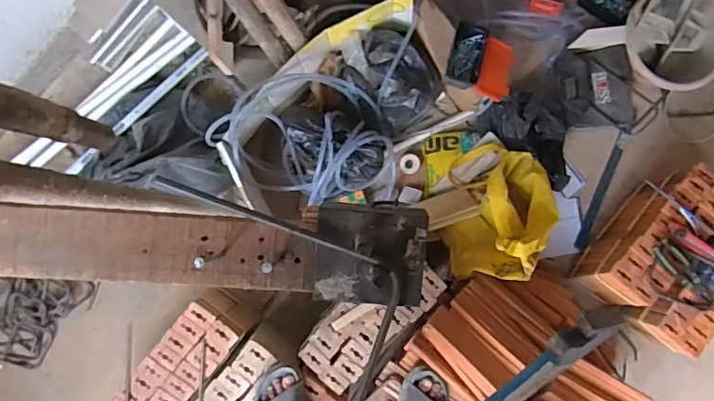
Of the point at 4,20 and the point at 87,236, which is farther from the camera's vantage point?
the point at 4,20

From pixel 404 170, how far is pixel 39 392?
1.098 m

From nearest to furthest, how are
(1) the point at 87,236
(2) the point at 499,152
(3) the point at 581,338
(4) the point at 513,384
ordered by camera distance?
(3) the point at 581,338
(4) the point at 513,384
(1) the point at 87,236
(2) the point at 499,152

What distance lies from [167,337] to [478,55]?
941mm

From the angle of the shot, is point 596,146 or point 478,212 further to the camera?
point 596,146

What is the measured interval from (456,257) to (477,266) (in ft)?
0.189

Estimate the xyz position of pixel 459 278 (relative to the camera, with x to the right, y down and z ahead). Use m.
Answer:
(0.248, 0.188, 1.246)

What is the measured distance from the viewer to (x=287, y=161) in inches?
51.46

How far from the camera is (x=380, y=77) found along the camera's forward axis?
4.178 ft

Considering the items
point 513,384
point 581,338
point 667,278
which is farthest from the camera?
point 667,278

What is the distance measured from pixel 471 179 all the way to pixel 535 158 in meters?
0.166

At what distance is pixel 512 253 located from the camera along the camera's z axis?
114.6 cm

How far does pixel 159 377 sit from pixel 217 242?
83.9 centimetres

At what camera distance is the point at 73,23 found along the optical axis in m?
1.335

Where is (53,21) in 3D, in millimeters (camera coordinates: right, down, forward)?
(-700, -414, 1273)

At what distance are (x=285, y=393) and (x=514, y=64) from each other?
1.006 m

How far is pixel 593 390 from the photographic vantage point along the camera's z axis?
3.700ft

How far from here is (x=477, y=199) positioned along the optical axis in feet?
4.165

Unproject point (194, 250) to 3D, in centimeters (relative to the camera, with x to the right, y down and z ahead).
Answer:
(-13.5, 4.2, 44.4)

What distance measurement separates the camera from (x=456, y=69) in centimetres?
123.1

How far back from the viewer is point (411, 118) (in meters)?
1.238

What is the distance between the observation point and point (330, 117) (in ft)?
3.889

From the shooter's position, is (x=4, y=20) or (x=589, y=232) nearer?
(x=4, y=20)
